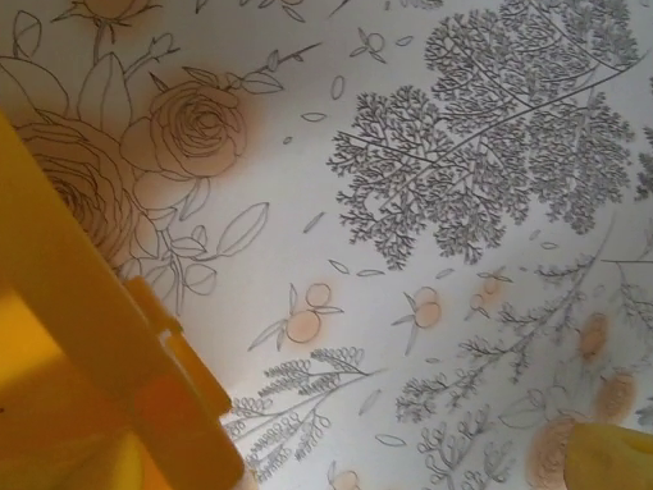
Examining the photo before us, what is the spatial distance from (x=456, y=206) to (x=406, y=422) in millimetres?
81

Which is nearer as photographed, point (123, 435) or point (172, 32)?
point (123, 435)

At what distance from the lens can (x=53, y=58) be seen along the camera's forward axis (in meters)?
0.13

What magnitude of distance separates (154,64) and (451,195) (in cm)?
10.4

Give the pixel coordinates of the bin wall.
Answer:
(46, 252)

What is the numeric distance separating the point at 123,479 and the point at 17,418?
0.06 metres

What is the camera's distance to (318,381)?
0.16 metres

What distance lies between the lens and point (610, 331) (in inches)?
8.72

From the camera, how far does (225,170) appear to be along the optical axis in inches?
5.71

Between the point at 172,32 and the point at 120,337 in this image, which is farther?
the point at 172,32

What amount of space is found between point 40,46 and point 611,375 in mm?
251

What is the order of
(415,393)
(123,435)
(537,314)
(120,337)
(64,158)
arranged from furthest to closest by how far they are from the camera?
(537,314) → (415,393) → (64,158) → (123,435) → (120,337)

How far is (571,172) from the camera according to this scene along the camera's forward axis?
7.93 inches

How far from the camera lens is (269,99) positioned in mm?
148

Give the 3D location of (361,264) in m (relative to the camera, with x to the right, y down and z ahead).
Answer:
(0.012, 0.006, 0.166)

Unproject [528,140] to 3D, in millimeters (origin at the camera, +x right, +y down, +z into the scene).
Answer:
(78, -40, 190)

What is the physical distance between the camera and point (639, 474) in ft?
0.22

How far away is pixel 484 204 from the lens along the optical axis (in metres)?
0.18
